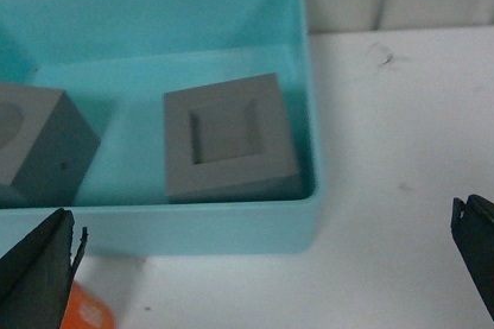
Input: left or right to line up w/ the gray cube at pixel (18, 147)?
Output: left
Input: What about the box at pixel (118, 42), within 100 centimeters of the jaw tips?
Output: yes
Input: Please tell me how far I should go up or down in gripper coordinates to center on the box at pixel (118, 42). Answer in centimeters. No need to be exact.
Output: down by 12 centimeters
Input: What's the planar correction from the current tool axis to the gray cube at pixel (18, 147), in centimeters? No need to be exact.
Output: left by 15 centimeters and down by 14 centimeters
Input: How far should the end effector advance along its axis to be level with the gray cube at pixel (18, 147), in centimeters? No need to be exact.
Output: 22 centimeters
